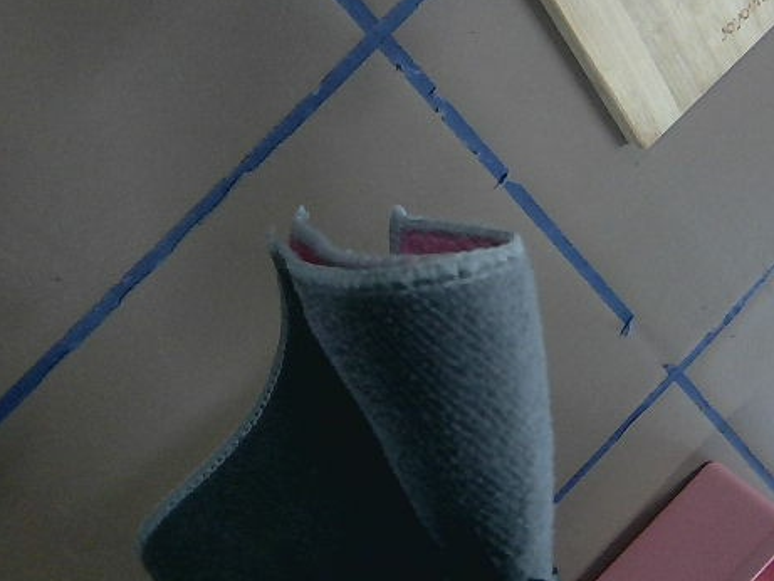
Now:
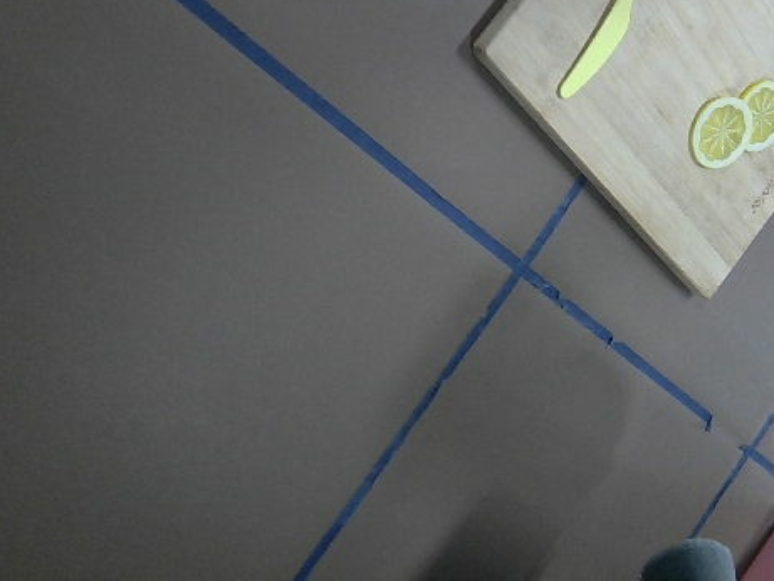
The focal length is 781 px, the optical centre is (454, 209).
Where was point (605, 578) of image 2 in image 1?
hidden
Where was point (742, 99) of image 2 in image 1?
out of view
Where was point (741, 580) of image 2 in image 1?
[643, 533]
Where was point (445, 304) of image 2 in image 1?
[253, 56]
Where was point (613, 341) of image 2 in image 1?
[507, 180]
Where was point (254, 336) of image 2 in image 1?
out of view
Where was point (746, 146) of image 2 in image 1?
out of view
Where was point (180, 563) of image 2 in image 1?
out of view
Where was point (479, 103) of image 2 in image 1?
out of view
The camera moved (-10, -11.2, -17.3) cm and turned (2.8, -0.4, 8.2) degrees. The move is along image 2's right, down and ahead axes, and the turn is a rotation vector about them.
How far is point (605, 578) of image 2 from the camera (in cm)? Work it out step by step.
Match in image 1: hidden, so can't triangulate
Estimated depth ≈ 74.9 cm
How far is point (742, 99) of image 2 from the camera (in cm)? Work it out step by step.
Match in image 1: out of view, so can't triangulate
Estimated depth ≈ 63.7 cm
